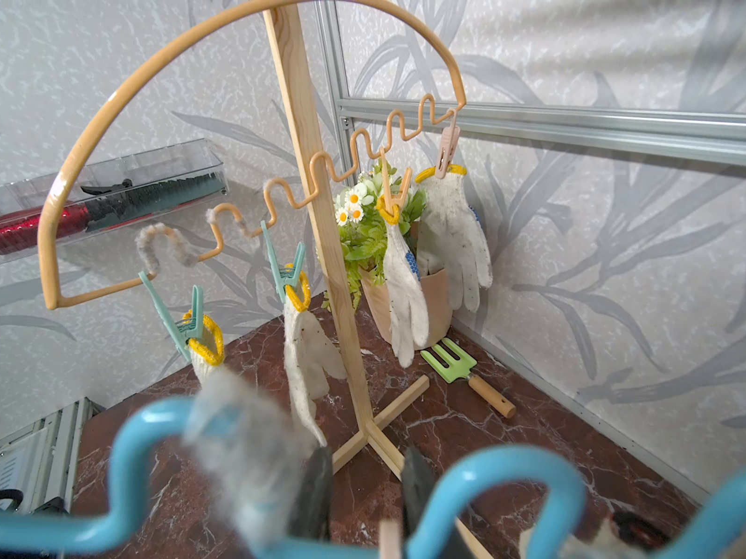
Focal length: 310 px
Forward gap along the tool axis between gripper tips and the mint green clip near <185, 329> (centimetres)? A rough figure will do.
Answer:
14 cm from the fingertips.
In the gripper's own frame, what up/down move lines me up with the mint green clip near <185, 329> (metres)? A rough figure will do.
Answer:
The gripper should go 0.05 m down.
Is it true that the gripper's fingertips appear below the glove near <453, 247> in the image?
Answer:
Yes.
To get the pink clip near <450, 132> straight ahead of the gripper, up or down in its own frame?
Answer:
Move the gripper up.
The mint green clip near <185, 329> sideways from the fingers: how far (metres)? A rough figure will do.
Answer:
It's 0.14 m left.
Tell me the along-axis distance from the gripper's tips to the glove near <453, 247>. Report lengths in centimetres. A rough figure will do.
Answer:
That'd be 37 cm.
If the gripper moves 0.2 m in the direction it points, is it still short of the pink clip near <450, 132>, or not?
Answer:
Yes
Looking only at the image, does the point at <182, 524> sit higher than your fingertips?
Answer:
No.
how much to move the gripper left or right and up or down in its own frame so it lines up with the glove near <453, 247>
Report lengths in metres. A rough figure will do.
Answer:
Go 0.13 m right and 0.08 m down.
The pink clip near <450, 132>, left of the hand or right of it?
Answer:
Easy: right.
